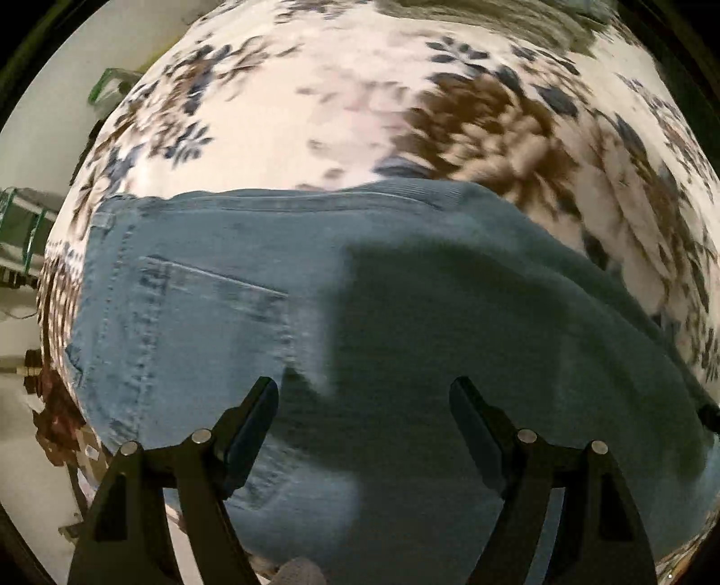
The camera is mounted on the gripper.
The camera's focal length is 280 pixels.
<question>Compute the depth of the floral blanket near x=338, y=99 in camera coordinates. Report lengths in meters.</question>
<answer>0.175 meters</answer>
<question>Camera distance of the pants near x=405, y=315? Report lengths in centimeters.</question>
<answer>13.3 centimeters</answer>
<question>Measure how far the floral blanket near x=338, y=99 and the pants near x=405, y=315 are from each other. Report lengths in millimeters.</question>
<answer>180 millimeters</answer>
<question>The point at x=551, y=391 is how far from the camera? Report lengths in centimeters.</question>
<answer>11.8 centimeters</answer>
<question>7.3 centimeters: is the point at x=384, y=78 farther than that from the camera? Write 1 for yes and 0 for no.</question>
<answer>1</answer>
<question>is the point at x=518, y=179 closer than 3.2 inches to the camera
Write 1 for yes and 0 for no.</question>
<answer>0</answer>
